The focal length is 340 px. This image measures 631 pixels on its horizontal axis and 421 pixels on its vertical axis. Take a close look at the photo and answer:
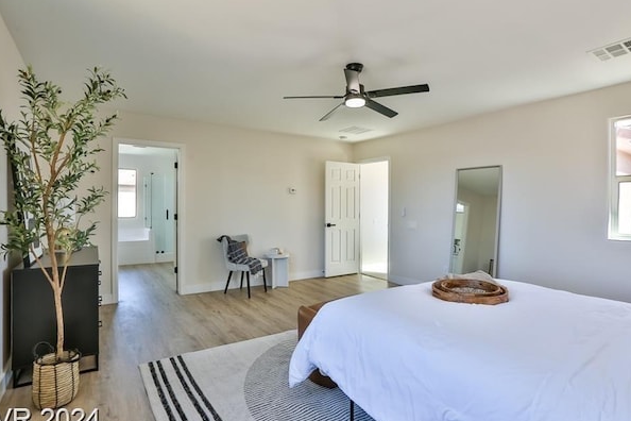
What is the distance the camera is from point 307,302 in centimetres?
459

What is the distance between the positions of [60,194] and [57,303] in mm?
711

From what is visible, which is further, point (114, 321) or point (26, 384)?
point (114, 321)

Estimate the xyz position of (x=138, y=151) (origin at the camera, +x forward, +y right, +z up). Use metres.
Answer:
(7.41, -3.85, 1.28)

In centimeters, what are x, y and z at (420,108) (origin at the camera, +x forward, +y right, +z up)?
(427, 130, 126)

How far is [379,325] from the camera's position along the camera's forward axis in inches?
68.6

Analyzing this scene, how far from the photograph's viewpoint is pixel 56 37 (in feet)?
8.30

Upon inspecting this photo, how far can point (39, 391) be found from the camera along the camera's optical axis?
208cm

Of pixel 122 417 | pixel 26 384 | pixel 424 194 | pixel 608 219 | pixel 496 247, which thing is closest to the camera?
pixel 122 417

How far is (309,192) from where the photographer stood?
6.12m

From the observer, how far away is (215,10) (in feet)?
7.13

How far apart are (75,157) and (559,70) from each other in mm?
3927

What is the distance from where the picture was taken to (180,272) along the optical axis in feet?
16.1

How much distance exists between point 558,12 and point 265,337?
3401 millimetres

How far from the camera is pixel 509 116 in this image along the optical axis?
4.27 meters

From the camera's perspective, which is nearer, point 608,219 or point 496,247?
point 608,219

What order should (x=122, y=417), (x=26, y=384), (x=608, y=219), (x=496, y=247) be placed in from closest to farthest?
1. (x=122, y=417)
2. (x=26, y=384)
3. (x=608, y=219)
4. (x=496, y=247)

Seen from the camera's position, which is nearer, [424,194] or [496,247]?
[496,247]

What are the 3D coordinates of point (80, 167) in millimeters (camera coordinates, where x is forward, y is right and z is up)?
(2312, -1599, 292)

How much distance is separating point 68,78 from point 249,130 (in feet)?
8.24

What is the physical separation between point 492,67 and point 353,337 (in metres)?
2.68

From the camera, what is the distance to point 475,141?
4657 millimetres

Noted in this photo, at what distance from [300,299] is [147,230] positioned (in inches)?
196
